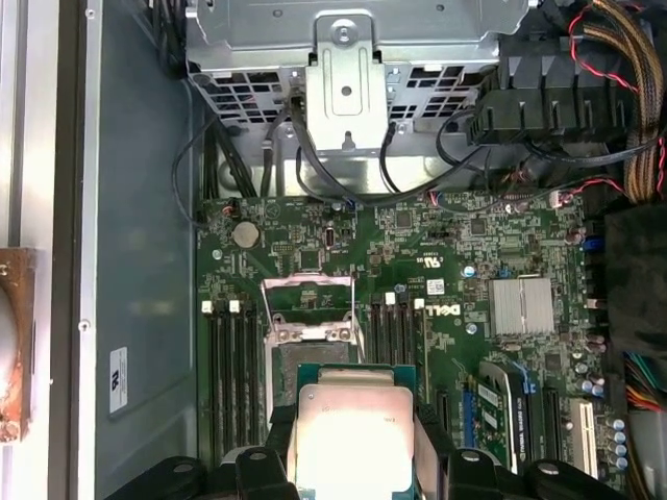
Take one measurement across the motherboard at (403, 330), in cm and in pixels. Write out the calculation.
Real size ≈ 30.4 cm
Edge pixels: (199, 317), (601, 344)
Size in pixels = √((601 - 199)² + (344 - 317)²) = 403 px
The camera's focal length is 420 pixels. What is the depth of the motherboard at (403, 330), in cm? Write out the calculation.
Distance from the camera = focal length × real size / size in pixels = 420 × 30.4 / 403 = 31.7 cm
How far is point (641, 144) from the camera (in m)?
0.232
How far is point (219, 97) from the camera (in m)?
0.289
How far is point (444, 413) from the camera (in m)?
0.305
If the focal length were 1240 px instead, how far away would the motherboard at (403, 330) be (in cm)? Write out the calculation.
Distance from the camera = focal length × real size / size in pixels = 1240 × 30.4 / 403 = 93.5 cm
